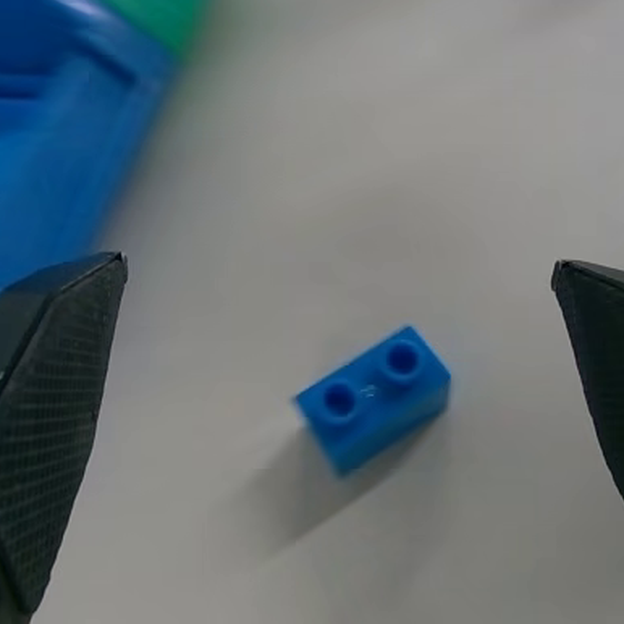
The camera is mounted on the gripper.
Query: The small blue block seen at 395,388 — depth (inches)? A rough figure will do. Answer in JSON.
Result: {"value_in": 6}
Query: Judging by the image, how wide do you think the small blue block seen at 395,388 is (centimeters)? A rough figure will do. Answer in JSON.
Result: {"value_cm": 2}
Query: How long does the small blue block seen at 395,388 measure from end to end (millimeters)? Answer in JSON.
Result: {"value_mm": 32}
